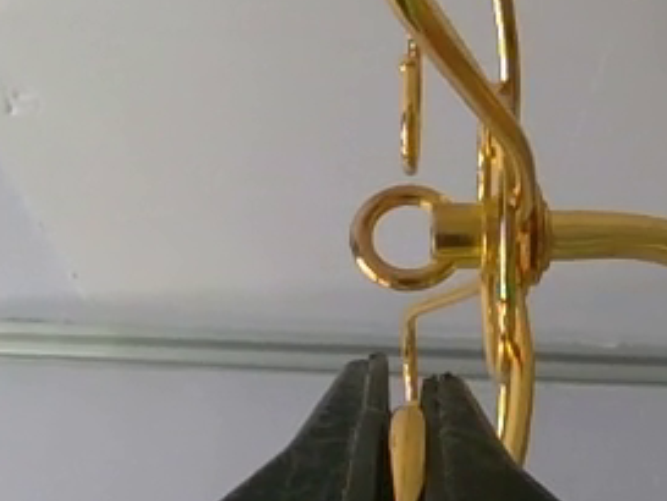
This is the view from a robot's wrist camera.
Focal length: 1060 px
Find the difference in distance from the camera, point column 621, row 372 versus point column 326, row 172. In m, please.
about 0.245 m
Which would the camera see as farther away: point column 218, row 91 or point column 74, row 367?
point column 74, row 367
What is the depth value of point column 291, row 431 in m?
about 0.915 m
